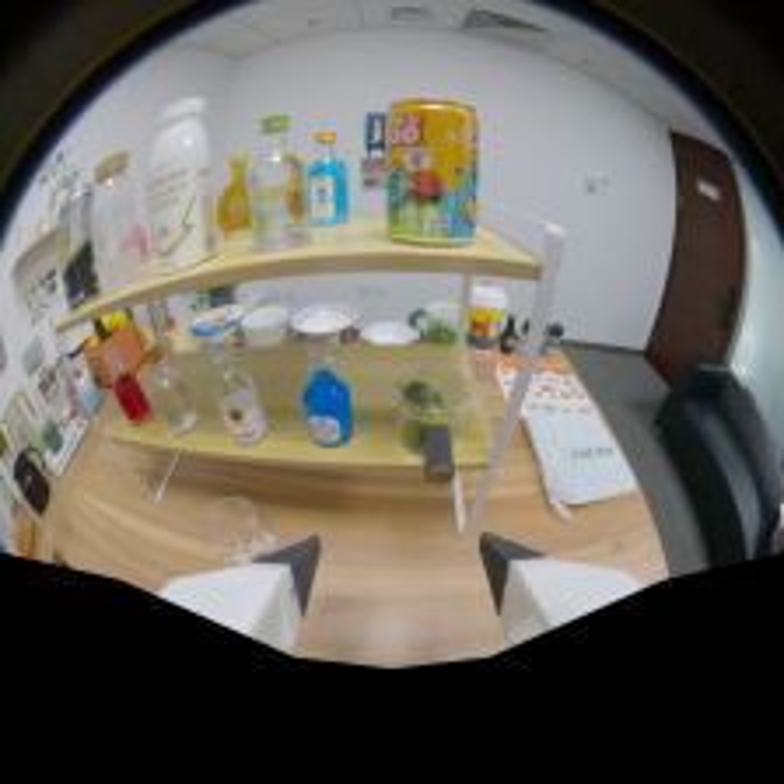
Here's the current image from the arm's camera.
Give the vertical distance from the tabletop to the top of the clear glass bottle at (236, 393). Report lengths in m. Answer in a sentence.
The top of the clear glass bottle at (236, 393) is 0.252 m above the tabletop.
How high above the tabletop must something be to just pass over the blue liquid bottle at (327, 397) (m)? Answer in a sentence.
The top of the blue liquid bottle at (327, 397) is 0.252 m above the tabletop.
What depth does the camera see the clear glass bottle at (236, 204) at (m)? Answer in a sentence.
In camera coordinates, the clear glass bottle at (236, 204) has a depth of 0.228 m.
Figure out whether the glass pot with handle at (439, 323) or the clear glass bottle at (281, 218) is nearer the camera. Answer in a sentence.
When the clear glass bottle at (281, 218) and the glass pot with handle at (439, 323) are compared by distance to the camera, the closer is the clear glass bottle.
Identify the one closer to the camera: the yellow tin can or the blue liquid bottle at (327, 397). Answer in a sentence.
Between the yellow tin can and the blue liquid bottle at (327, 397), the one that comes first in depth is the yellow tin can.
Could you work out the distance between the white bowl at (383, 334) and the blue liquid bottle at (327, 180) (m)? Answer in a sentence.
The real-world distance between the white bowl at (383, 334) and the blue liquid bottle at (327, 180) is approximately 0.497 m.
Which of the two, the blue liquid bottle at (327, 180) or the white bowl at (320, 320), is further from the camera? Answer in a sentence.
Comparing the white bowl at (320, 320) and the blue liquid bottle at (327, 180), the more distant object is the white bowl.
